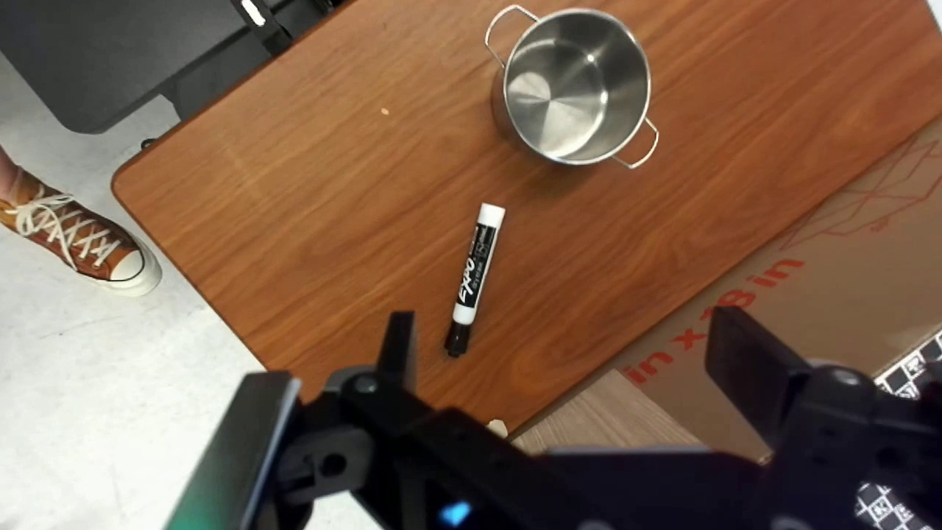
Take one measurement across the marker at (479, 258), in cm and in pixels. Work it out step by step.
True size ≈ 11.9 cm
Edge pixels: (452, 356), (494, 205)
Apparent size = √((494 − 452)² + (356 − 205)²) = 157 px
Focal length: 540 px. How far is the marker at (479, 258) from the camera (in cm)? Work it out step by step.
Distance from the camera = focal length × true size / apparent size = 540 × 11.9 / 157 = 40.9 cm
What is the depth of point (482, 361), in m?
0.425
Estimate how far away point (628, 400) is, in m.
0.382
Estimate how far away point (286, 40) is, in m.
0.377
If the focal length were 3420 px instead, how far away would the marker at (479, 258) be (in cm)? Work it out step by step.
Distance from the camera = focal length × true size / apparent size = 3420 × 11.9 / 157 = 259.2 cm
